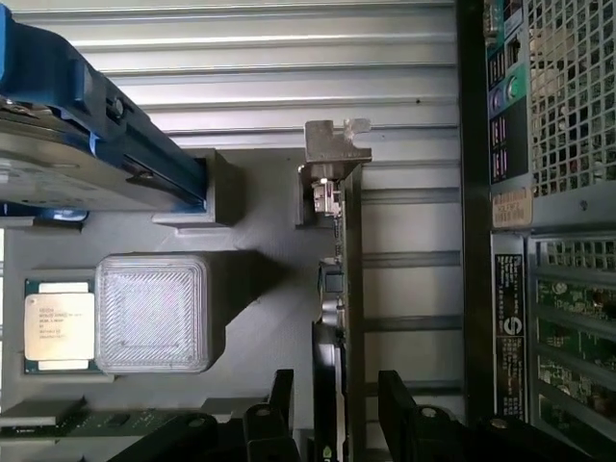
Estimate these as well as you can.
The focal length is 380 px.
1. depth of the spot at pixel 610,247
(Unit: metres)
0.156 m from the camera.
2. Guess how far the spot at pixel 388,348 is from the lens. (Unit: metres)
Somewhere near 0.233 m.
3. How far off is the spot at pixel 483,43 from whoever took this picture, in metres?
About 0.216 m from the camera.
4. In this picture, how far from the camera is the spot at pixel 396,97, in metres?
Estimated at 0.239 m.
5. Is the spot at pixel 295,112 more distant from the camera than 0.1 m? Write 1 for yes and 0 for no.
1
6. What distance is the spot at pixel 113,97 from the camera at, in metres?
Its depth is about 0.104 m.
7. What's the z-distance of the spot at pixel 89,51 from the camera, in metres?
I'd estimate 0.241 m.
